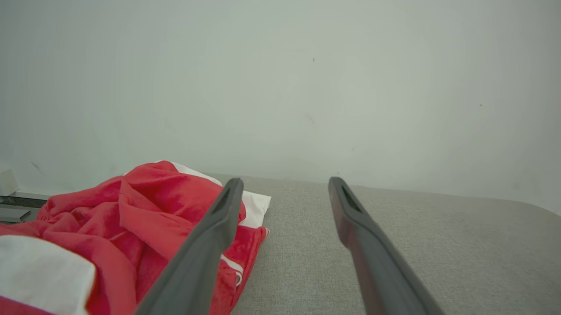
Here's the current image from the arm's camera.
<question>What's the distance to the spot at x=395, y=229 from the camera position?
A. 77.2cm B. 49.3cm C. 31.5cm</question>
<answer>C</answer>
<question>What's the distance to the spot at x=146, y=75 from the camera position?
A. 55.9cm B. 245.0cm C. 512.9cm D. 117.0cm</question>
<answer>A</answer>
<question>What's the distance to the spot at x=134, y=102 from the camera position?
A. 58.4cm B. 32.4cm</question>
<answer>A</answer>
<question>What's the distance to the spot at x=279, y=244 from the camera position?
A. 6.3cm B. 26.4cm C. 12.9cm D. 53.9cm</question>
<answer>B</answer>
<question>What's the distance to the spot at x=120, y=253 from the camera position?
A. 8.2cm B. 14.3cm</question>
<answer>B</answer>
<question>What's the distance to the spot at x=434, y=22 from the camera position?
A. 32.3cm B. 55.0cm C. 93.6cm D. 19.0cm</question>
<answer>B</answer>
